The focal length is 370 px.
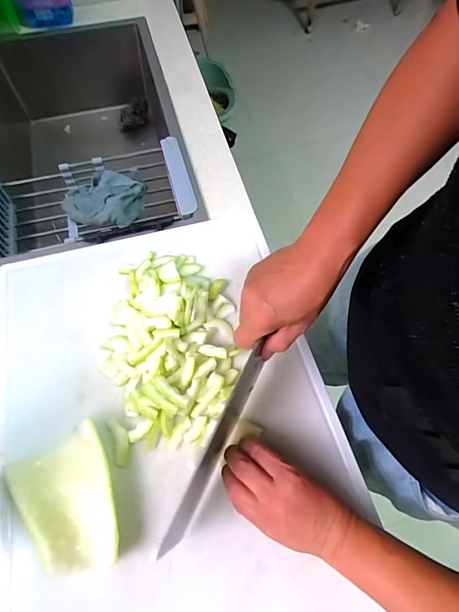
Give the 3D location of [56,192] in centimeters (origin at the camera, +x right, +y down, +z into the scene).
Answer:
(-33.3, -21.9, 71.9)

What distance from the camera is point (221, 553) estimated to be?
0.386 m

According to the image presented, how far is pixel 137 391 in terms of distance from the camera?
447 mm

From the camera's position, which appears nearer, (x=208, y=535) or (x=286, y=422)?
(x=208, y=535)

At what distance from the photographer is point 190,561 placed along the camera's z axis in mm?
380

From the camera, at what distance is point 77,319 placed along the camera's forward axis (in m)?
0.511

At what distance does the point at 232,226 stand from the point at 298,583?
465 mm

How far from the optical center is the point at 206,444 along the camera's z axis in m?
0.337

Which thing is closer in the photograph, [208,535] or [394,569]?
[394,569]

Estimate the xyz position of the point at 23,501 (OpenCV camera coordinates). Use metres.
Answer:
(-0.209, 0.198, 0.379)

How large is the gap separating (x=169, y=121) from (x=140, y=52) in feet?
0.872

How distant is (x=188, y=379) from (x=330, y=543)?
22.3 cm

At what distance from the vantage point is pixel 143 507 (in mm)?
406

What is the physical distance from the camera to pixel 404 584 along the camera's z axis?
30.9 centimetres

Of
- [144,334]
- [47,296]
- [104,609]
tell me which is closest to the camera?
[104,609]

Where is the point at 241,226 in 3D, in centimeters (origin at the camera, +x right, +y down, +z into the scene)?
(1.9, -12.7, 59.6)

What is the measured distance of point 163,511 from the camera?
404 mm

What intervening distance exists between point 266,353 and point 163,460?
0.179 metres

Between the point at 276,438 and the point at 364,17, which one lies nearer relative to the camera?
the point at 276,438

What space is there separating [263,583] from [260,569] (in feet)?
0.042

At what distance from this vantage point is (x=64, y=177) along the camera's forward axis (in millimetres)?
696

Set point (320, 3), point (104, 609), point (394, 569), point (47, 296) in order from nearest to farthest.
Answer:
point (394, 569) < point (104, 609) < point (47, 296) < point (320, 3)

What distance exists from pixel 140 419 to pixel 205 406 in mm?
79
